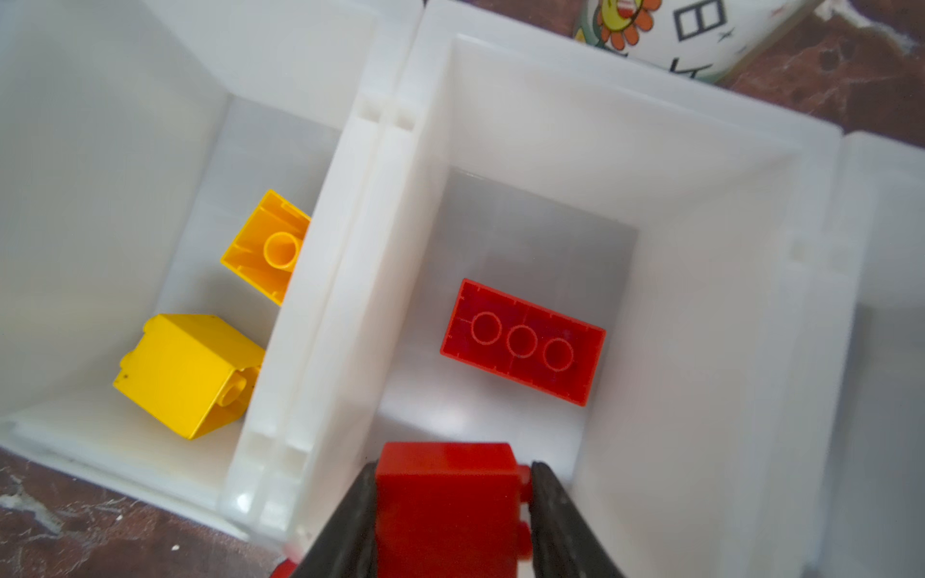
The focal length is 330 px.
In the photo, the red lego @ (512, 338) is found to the right of the gripper.
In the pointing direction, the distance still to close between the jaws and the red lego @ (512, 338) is 2 in.
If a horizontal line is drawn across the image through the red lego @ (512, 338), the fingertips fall below it.
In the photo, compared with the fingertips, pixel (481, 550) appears lower.
